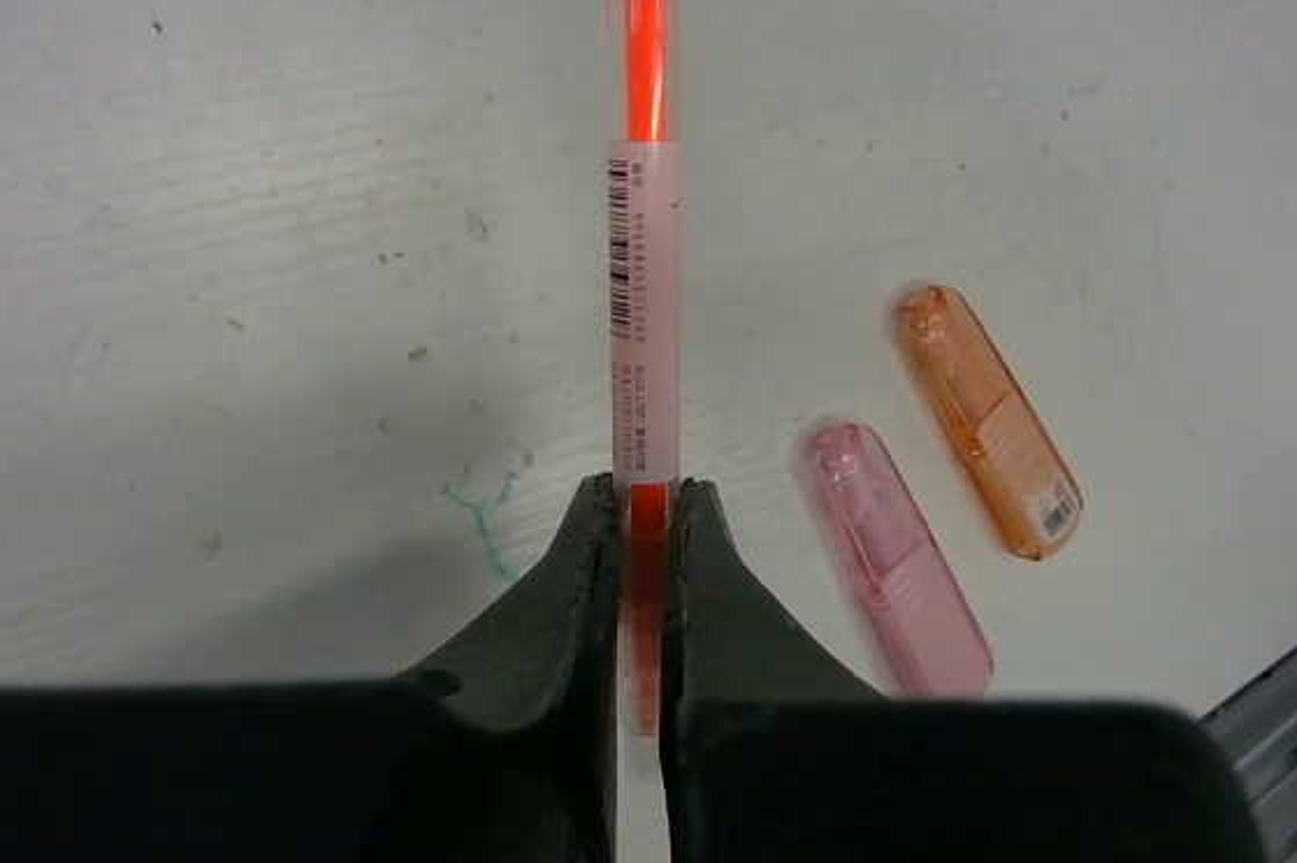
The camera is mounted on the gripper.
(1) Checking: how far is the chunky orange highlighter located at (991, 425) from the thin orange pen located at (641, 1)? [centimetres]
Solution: 17 cm
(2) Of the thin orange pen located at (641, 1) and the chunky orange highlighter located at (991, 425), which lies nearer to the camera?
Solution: the thin orange pen
